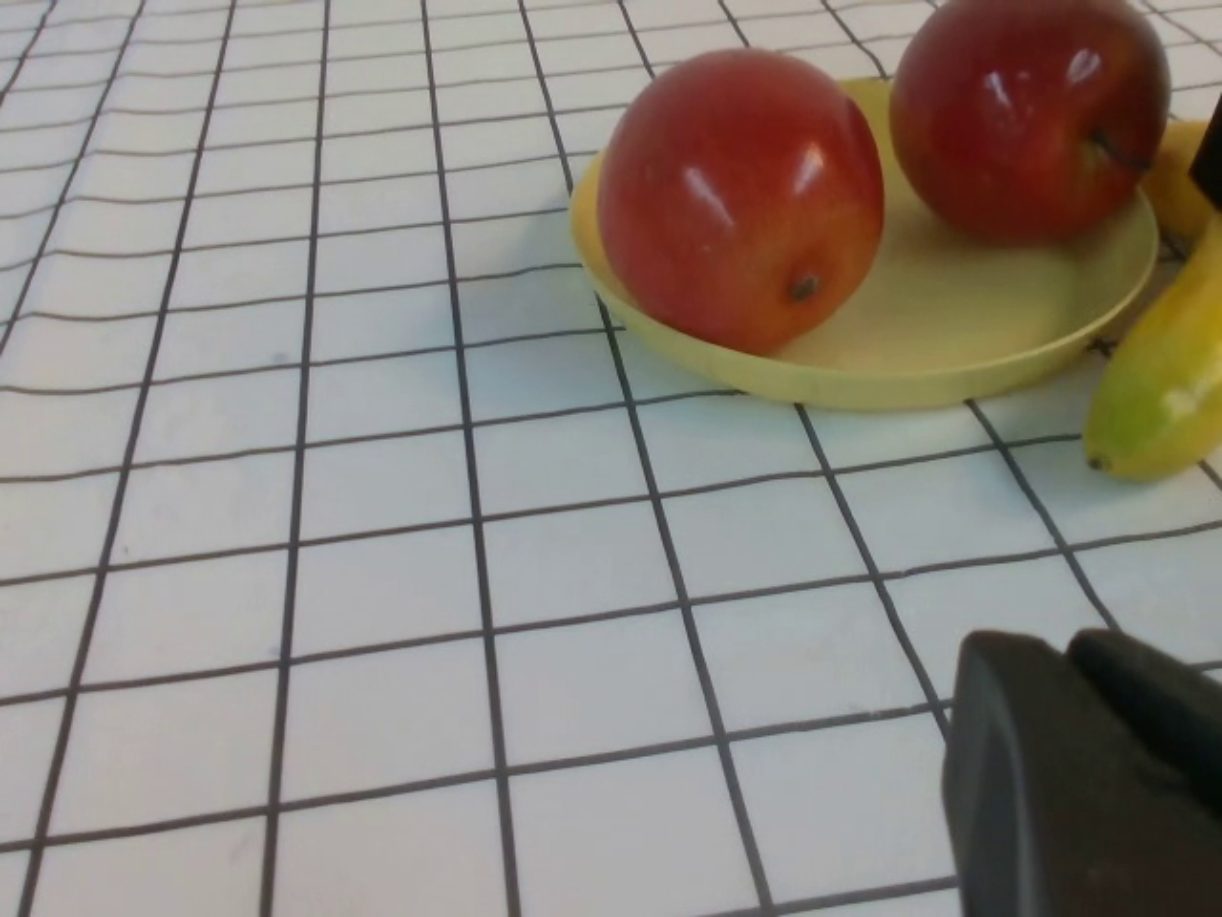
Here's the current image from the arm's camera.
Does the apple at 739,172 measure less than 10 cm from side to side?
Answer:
yes
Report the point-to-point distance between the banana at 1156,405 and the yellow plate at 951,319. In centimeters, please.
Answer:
8.2 cm
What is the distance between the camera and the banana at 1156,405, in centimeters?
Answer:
27.2 cm
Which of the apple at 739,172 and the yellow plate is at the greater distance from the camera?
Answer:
the yellow plate
